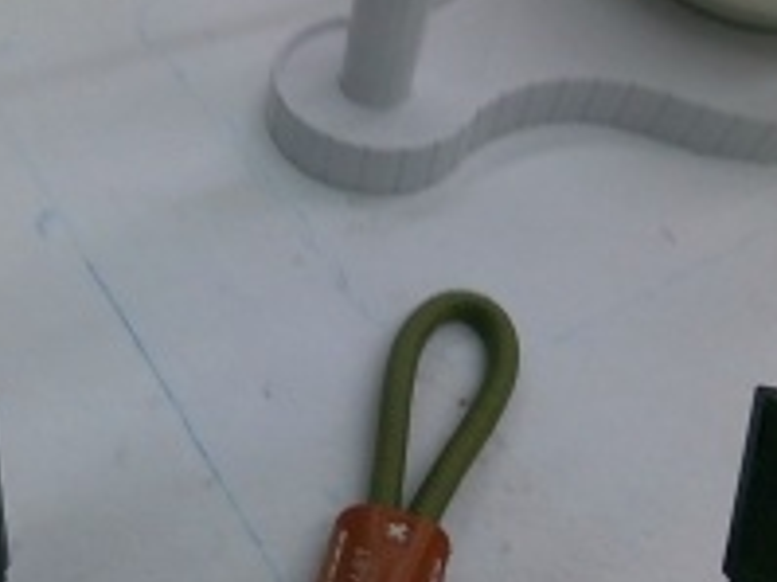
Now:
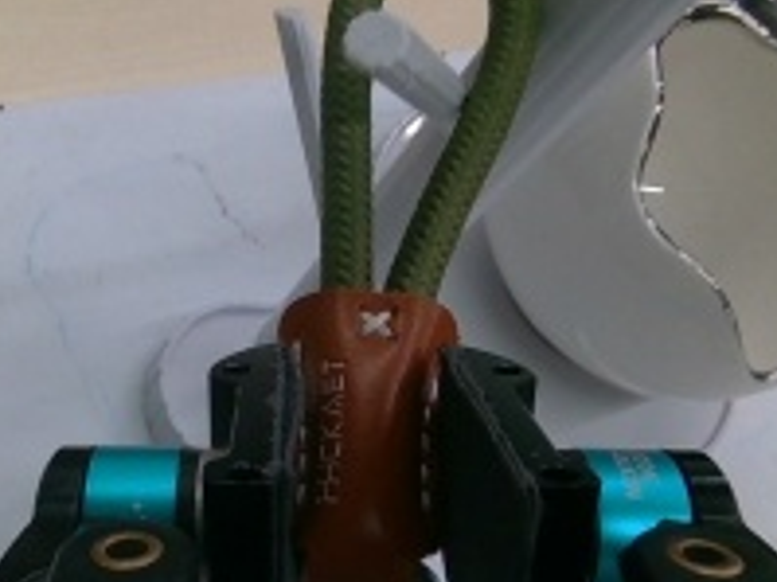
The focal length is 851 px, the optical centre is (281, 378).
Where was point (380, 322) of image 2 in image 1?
moved
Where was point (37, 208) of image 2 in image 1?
out of view
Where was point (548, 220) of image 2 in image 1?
out of view
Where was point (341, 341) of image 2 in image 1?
moved
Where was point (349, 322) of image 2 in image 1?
moved
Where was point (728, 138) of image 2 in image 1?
out of view
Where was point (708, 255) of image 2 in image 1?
out of view
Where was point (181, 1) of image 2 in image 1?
out of view
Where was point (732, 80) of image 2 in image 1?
out of view
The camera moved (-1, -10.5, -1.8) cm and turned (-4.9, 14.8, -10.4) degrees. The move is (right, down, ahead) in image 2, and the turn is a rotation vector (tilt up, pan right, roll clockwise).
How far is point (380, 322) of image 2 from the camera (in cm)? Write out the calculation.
Same point in image 1: it moved, so can't triangulate
Depth by eye ≈ 10.1 cm
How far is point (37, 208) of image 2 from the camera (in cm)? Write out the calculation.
Same point in image 1: out of view, so can't triangulate
Depth by eye ≈ 25.9 cm
